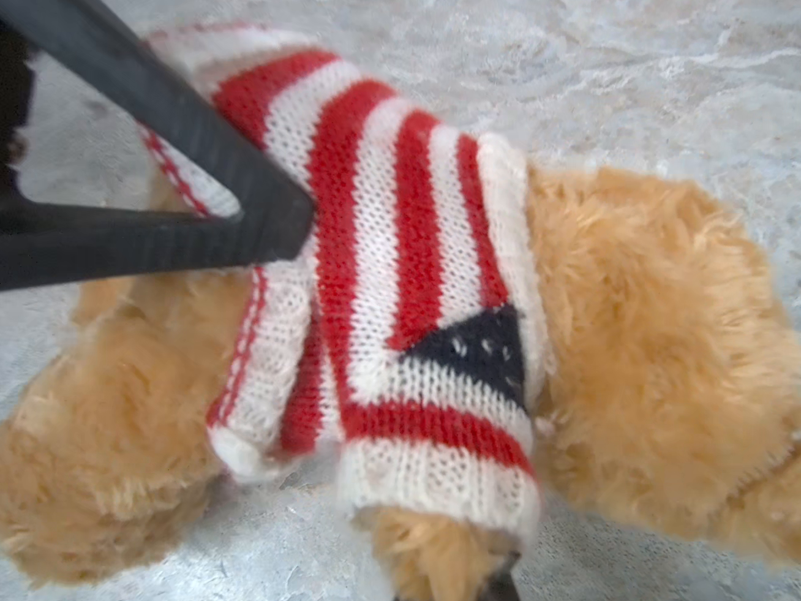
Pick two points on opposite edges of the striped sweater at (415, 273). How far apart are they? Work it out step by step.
True span ≈ 7.0 cm
Edges: (250, 298), (531, 257)
Span in the image = √((531 − 250)² + (298 − 257)²) = 284 px
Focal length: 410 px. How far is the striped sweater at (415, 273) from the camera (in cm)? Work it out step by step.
Depth = focal length × true span ÷ span in the image = 410 × 7.0 ÷ 284 = 10.1 cm
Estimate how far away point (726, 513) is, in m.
0.10
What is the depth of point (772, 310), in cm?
10.7
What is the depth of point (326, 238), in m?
0.10
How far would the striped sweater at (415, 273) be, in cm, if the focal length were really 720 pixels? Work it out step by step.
Depth = focal length × true span ÷ span in the image = 720 × 7.0 ÷ 284 = 17.7 cm
